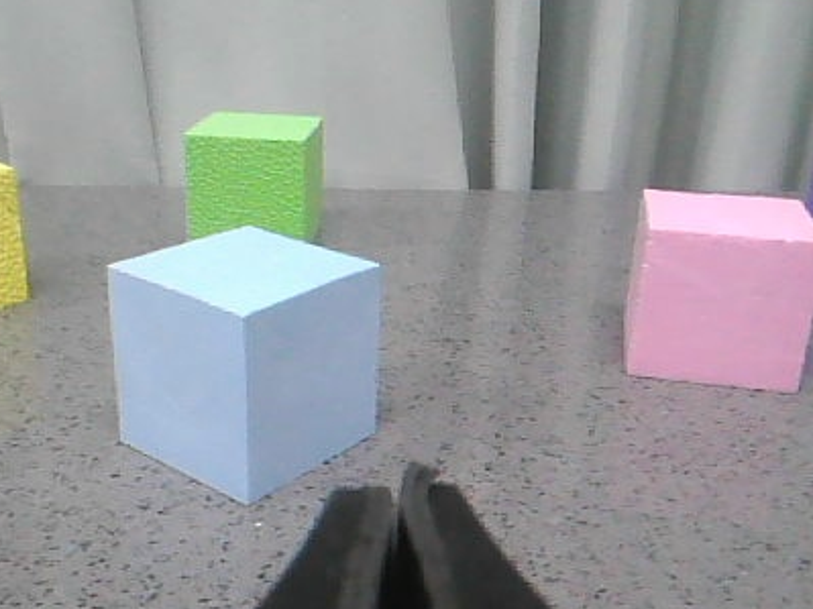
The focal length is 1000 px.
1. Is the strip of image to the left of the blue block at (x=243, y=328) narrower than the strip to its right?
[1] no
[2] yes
2
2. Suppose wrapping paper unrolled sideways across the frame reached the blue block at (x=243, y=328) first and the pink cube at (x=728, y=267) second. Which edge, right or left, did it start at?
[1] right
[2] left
2
